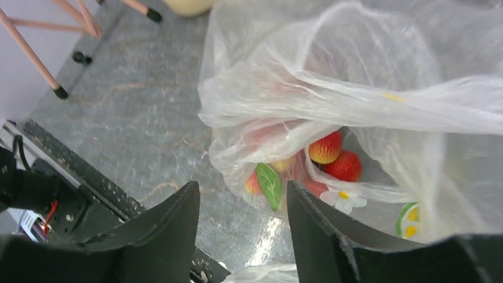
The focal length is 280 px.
After giving the photo a quarter turn to the left, is the gripper below or above the red strawberry at (343,169)?
A. above
B. below
Answer: B
For a narrow frame that holds only half the photo, left or right, which half should go in so the part of the bag at (391,72) is included?
A. left
B. right
Answer: B
